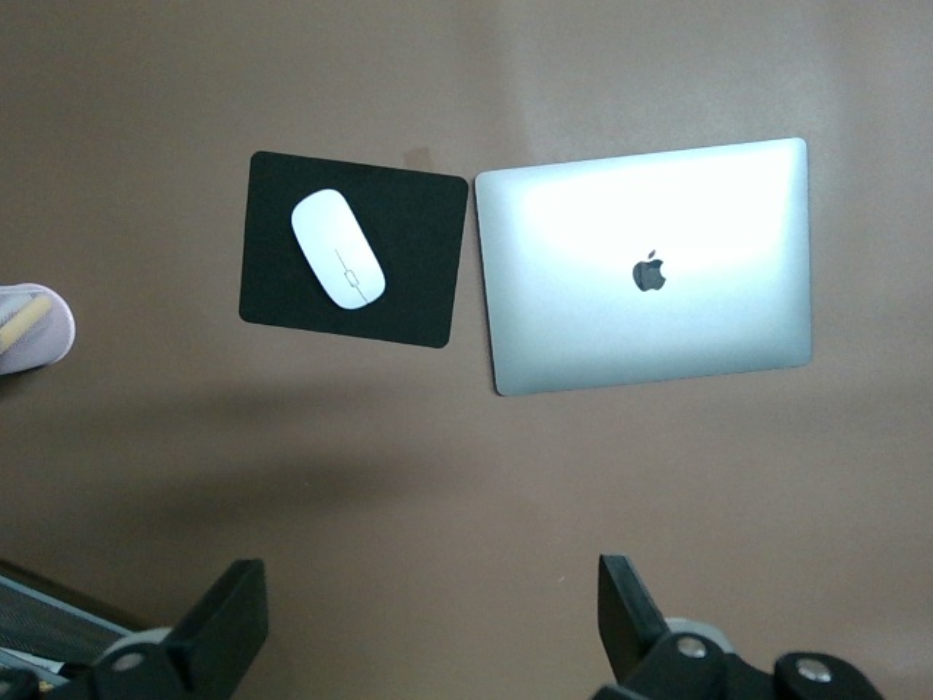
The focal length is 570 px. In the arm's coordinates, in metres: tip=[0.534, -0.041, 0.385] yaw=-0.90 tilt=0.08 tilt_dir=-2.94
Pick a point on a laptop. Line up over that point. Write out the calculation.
Laptop: pixel (659, 266)
Spot straight below the gripper: (475, 355)
Offset right in the image ≈ 0.173 m
Offset up in the image ≈ 0.082 m
Image right, in the arm's axes = (cos(yaw), sin(yaw)) = (cos(-0.90), sin(-0.90)) = (0.622, -0.783)
Image up, in the arm's axes = (-sin(yaw), cos(yaw)) = (0.783, 0.622)
Move = offset right × image right + offset up × image up = 0.173 × (0.622, -0.783) + 0.082 × (0.783, 0.622) = (0.172, -0.084) m
New position = tip + move = (0.534, -0.041) + (0.172, -0.084) = (0.706, -0.125) m
Length of the move = √(0.172² + (-0.084)²) = 0.191 m
Lined up before the move (within 0.02 m)? 0.191 ≥ 0.02, so no
